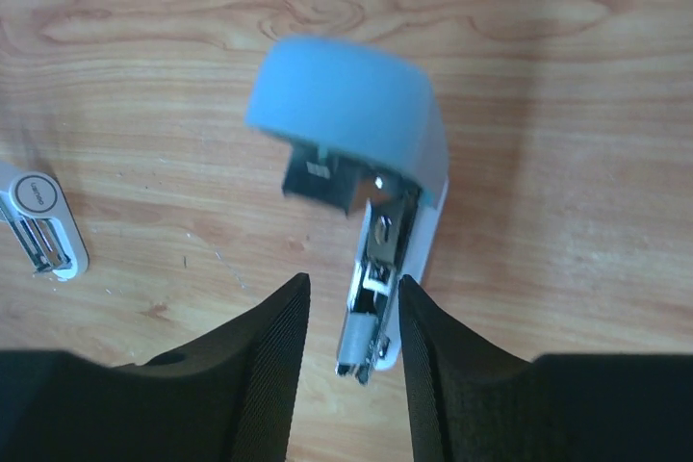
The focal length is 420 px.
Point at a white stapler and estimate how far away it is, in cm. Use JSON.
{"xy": [20, 194], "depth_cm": 21.9}
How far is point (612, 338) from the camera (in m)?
0.17
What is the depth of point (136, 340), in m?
0.26
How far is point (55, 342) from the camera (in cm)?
29.1
